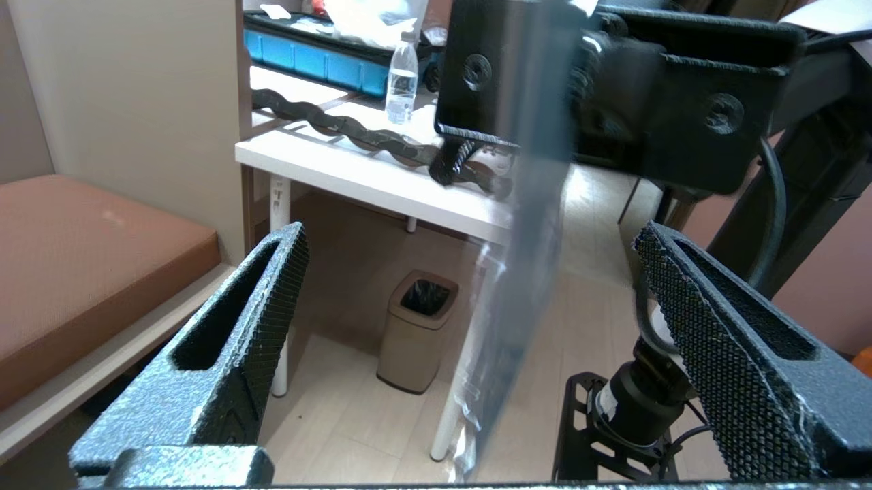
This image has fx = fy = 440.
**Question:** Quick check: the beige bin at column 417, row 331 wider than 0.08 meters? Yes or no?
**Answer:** Yes

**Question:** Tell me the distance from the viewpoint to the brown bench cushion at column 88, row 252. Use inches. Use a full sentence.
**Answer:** The distance between the lens and the brown bench cushion at column 88, row 252 is 30.3 inches.

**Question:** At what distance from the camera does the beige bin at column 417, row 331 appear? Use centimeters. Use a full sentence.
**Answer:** Relative to the camera, the beige bin at column 417, row 331 sits at a depth of 117.3 centimeters.

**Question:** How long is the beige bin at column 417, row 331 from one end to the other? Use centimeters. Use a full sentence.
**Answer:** The longest measurement of the beige bin at column 417, row 331 is around 36.0 centimeters.

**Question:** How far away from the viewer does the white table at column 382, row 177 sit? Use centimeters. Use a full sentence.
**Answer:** In this image, the depth of the white table at column 382, row 177 is roughly 80.0 centimeters.

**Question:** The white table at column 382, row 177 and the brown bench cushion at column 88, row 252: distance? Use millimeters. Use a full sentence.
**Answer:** The direct distance between the white table at column 382, row 177 and the brown bench cushion at column 88, row 252 works out to 536 millimeters.

